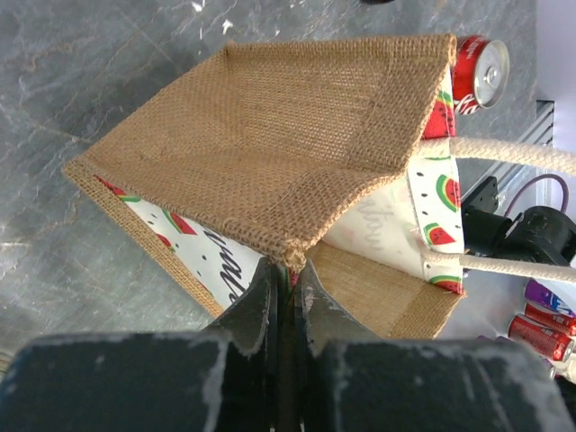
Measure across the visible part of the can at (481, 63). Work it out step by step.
Physical span ≈ 5.7 cm
Edges: (481, 35), (481, 107)
Span in pixels = 107 - 35 = 72 px
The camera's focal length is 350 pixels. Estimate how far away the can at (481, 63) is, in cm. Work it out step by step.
Distance from the camera = focal length × physical span / span in pixels = 350 × 5.7 / 72 = 27.7 cm
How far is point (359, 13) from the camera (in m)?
0.337
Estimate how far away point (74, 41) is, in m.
0.216
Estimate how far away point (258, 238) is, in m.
0.110
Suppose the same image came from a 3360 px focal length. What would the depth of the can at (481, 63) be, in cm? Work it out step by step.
Distance from the camera = focal length × physical span / span in pixels = 3360 × 5.7 / 72 = 266.0 cm
